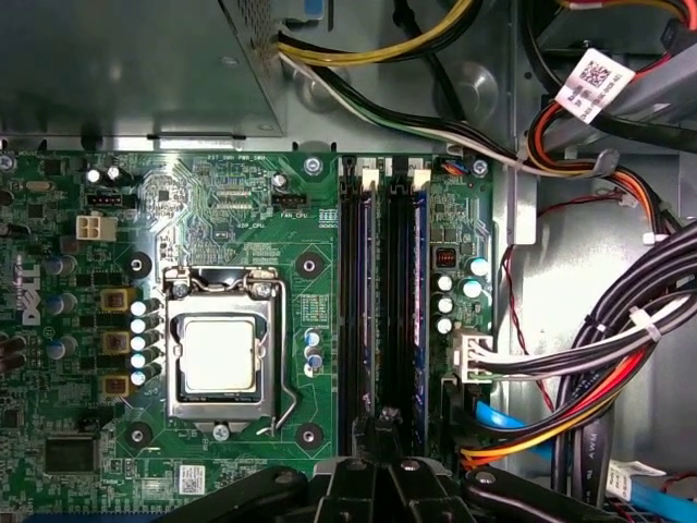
The depth of the green motherboard at <219, 196> is 188mm.
In this image, the depth of the spot at pixel <403, 359> is roughly 183mm.
Measured in 3D, the distance from the green motherboard at <219, 196> to the spot at pixel <622, 435> is 223mm.
Between the spot at pixel <535, 283> and the spot at pixel <293, 284>, the distance is 115mm.
The metal processor socket at <219, 353> lies at roughly 183mm from the camera.
The spot at pixel <323, 41> sits 198mm from the camera.
The distance from the camera to the spot at pixel <653, 474> comes out to 149mm.
